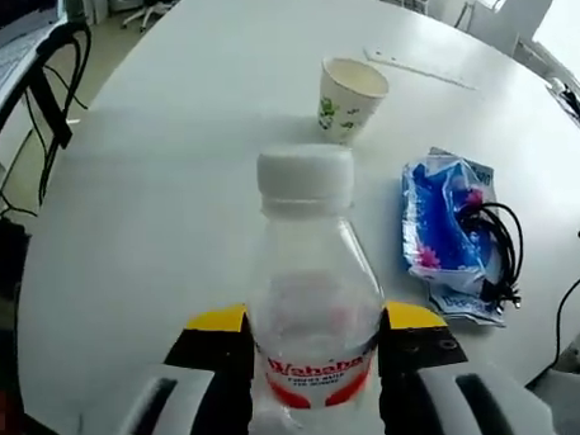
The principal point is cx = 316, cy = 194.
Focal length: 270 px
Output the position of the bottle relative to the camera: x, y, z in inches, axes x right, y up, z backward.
(0.0, -1.5, -3.4)
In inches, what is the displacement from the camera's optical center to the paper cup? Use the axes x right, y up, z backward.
(1.4, 3.4, -9.6)
